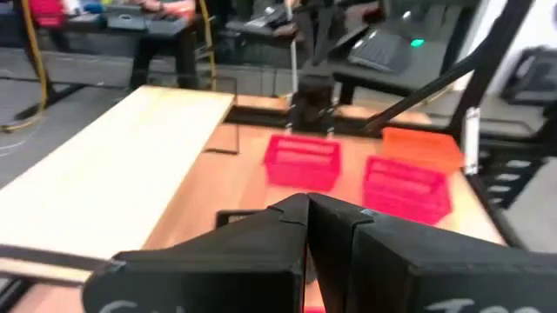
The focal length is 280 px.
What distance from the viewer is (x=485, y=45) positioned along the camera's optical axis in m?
0.585

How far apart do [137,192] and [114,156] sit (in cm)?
9.0

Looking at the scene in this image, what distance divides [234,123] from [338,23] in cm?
41.5

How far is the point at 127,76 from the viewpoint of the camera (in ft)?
10.087

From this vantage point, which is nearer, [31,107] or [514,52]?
[31,107]

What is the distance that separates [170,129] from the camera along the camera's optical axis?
446 mm

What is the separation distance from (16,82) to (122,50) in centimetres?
106.1

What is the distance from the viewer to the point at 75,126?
7.271 feet

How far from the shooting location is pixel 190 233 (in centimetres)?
46.6

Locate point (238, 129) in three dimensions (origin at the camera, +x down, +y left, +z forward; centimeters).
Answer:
(-7.7, 11.3, 73.9)

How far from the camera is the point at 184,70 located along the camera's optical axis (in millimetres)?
2158

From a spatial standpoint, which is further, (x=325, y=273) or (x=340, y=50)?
(x=340, y=50)

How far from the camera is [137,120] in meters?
0.463

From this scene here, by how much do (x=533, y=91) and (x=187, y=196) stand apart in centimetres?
404.5

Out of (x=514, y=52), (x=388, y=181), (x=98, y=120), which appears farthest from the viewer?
(x=514, y=52)

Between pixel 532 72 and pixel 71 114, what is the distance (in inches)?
181.15

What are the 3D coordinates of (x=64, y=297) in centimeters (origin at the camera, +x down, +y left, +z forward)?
(18.5, 28.8, 37.1)

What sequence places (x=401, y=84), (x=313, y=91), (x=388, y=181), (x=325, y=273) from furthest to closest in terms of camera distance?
(x=401, y=84)
(x=313, y=91)
(x=388, y=181)
(x=325, y=273)

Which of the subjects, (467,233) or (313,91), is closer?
(467,233)

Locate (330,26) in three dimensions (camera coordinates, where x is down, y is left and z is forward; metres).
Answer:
(-0.197, -0.073, 0.414)

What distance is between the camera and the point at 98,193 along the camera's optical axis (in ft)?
1.066

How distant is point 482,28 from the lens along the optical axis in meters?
2.656

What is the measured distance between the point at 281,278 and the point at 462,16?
3.693 metres
